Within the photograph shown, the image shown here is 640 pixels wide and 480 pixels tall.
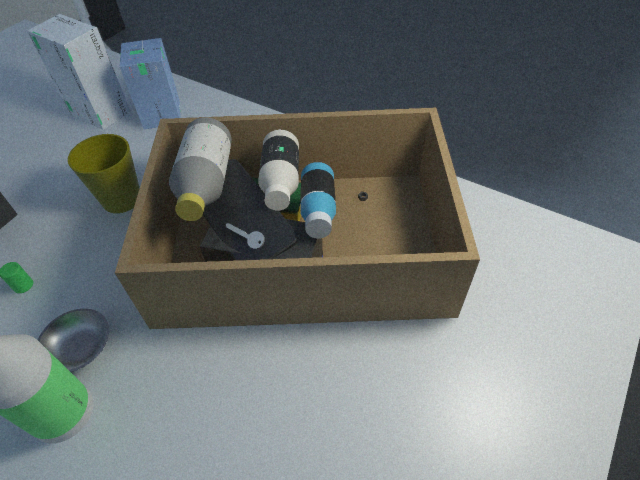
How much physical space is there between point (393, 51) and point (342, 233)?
219.8cm

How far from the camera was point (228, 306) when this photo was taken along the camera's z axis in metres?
0.560

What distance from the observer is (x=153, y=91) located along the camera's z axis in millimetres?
795

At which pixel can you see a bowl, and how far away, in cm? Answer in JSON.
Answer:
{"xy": [76, 337], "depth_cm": 58.8}

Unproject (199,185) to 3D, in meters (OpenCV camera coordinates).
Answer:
(-0.136, -0.062, 0.547)

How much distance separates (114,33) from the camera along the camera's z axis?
2796mm

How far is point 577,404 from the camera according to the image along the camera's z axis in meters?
0.523

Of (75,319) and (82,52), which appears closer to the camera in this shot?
(75,319)

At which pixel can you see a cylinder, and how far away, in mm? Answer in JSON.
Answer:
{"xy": [16, 277], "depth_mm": 614}

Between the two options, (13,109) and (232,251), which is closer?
(232,251)

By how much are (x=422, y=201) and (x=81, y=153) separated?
495 millimetres

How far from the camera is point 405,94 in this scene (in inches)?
92.61

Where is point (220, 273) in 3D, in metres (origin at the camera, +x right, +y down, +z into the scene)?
(-0.105, 0.035, 0.509)

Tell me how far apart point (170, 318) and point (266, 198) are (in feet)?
0.602

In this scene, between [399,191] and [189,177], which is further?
[399,191]

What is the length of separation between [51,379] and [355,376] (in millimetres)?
310

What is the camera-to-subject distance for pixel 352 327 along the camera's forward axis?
0.590 metres

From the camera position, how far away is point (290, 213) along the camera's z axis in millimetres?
676

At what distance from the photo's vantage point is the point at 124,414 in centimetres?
53.1
